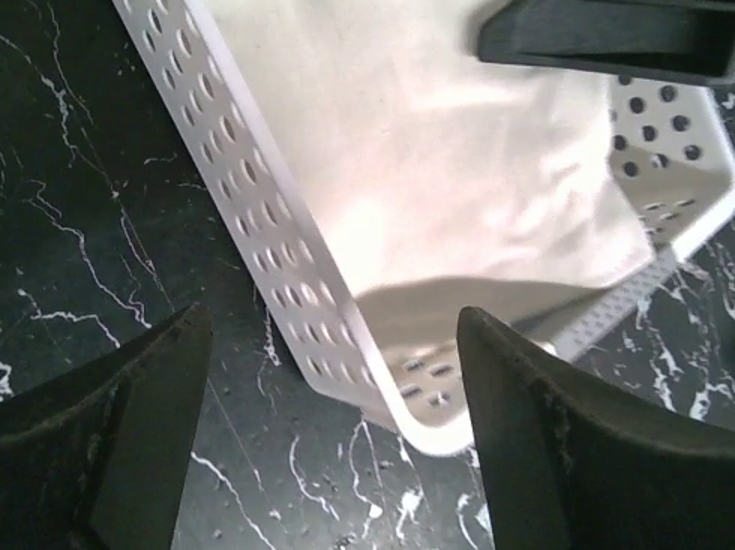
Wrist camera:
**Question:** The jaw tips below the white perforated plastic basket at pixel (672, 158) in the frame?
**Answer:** Yes

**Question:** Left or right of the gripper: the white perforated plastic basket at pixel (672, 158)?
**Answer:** Right

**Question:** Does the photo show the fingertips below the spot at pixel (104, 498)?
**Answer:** No

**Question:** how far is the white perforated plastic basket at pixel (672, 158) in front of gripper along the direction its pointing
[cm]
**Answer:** 12.4 cm

